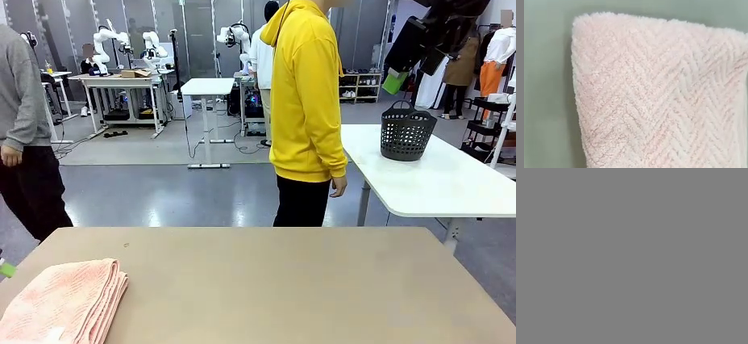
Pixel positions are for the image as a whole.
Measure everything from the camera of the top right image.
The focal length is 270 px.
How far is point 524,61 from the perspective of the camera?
0.234 meters

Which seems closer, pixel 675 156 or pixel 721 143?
pixel 675 156

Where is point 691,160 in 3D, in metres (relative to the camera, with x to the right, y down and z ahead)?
(0.054, 0.074, 0.251)

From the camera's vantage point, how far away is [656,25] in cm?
23.2

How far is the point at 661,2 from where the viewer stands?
312 mm

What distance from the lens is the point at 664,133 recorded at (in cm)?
23.6

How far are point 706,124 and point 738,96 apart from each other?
0.180ft

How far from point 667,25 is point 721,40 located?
0.061 metres

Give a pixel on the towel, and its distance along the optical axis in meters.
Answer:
(664, 138), 0.236 meters

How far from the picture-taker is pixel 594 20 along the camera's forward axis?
0.221 m

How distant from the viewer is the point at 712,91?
0.267 meters

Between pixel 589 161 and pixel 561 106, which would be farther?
pixel 561 106

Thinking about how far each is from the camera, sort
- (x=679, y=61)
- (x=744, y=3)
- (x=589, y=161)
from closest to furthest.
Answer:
(x=589, y=161)
(x=679, y=61)
(x=744, y=3)

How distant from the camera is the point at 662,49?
231 mm

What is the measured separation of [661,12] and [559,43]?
0.128 meters

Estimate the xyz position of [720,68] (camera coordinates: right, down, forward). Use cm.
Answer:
(8.5, -1.7, 26.5)

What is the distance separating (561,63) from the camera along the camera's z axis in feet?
0.824

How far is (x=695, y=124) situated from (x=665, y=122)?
0.039 metres
